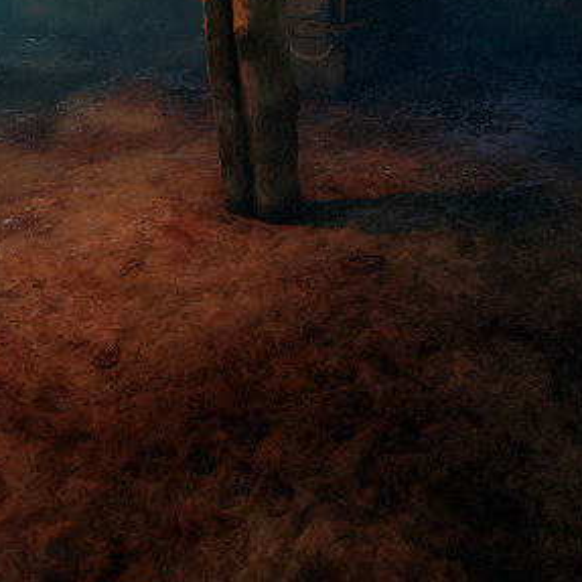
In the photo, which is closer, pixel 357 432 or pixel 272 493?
pixel 272 493

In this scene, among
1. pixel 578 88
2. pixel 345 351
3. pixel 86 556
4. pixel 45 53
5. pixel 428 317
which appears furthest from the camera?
pixel 45 53

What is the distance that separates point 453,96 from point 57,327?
5.11m

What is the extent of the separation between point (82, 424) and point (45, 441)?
168mm

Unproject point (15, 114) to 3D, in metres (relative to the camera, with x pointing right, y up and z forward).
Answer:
(-3.30, 2.13, 7.49)

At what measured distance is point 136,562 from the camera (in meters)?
2.48

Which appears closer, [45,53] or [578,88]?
[578,88]

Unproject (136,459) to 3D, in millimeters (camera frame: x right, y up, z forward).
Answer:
(-661, -698, 2870)

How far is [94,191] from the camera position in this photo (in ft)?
17.0

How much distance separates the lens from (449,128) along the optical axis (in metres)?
6.13

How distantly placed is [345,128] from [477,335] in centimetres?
340

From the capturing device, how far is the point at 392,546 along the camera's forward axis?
240cm

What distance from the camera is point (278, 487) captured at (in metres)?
2.70

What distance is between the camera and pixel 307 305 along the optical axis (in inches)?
148

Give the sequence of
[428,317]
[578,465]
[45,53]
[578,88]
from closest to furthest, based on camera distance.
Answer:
1. [578,465]
2. [428,317]
3. [578,88]
4. [45,53]

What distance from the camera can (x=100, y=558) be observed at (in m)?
2.50

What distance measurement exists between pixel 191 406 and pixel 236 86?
2.27m

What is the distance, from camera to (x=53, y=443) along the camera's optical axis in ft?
9.79

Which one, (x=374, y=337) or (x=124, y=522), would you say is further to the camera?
(x=374, y=337)

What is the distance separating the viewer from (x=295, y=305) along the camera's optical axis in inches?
148

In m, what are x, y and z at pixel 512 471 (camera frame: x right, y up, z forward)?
(0.86, -0.69, 2.66)

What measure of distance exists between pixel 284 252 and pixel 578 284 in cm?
178

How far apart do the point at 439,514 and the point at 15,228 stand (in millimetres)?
3666
